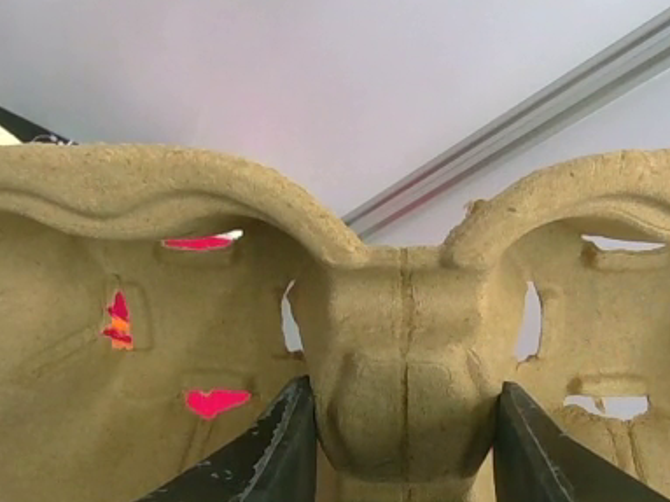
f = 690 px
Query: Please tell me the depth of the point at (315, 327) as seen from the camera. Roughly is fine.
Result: 14 centimetres
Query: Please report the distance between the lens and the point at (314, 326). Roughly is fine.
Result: 14 centimetres
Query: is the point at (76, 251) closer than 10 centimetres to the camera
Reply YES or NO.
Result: NO
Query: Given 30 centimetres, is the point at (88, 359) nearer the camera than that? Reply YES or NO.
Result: YES
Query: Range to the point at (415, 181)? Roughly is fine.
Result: 72 centimetres
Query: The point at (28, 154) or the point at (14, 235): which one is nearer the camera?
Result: the point at (28, 154)
